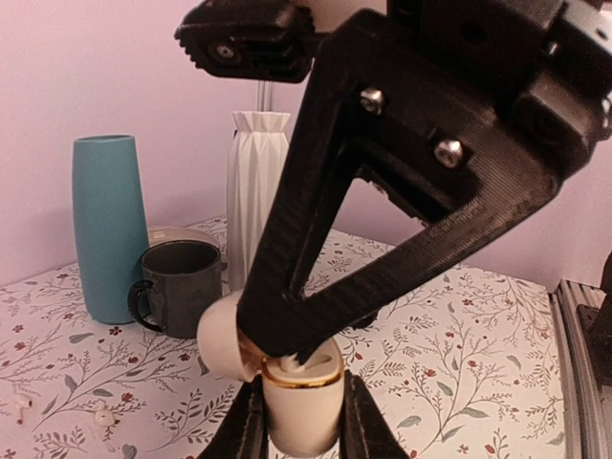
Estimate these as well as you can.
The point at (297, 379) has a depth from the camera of 0.07 metres.
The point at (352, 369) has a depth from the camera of 0.31 metres.
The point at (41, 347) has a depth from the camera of 0.27 metres.
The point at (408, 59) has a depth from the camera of 0.06 metres.
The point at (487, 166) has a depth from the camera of 0.06 metres.
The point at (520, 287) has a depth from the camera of 0.48 metres.
